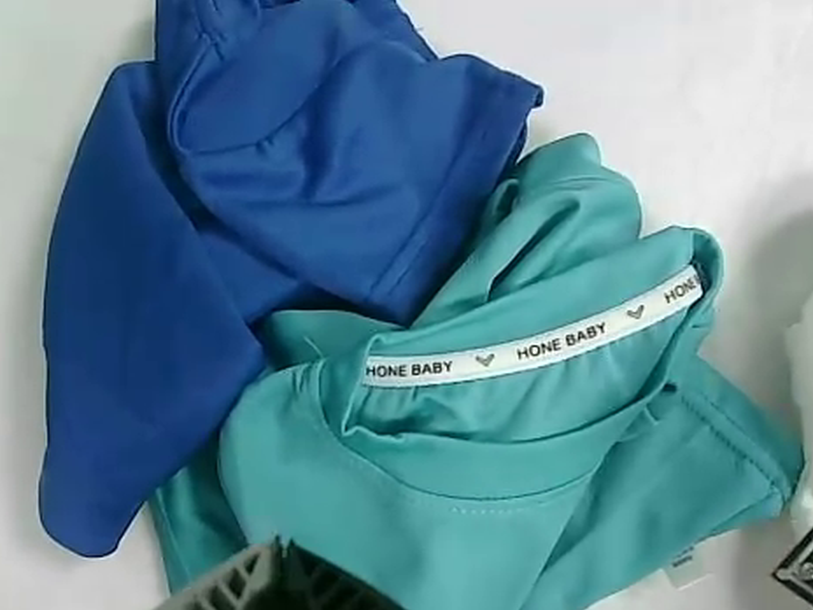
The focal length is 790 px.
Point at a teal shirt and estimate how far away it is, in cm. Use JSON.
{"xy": [505, 460], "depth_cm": 24.9}
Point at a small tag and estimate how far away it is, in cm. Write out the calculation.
Location: (528, 354)
Edge pixels: (370, 386), (702, 293)
Size in the image = sqrt((702 - 370)^2 + (386 - 293)^2) = 345 px
Real size: about 10.8 cm
Distance from the camera = focal length * real size / size in the image = 790 * 10.8 / 345 = 24.7 cm
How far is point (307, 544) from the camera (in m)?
0.270
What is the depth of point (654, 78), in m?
0.299
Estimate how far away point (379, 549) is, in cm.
26.0
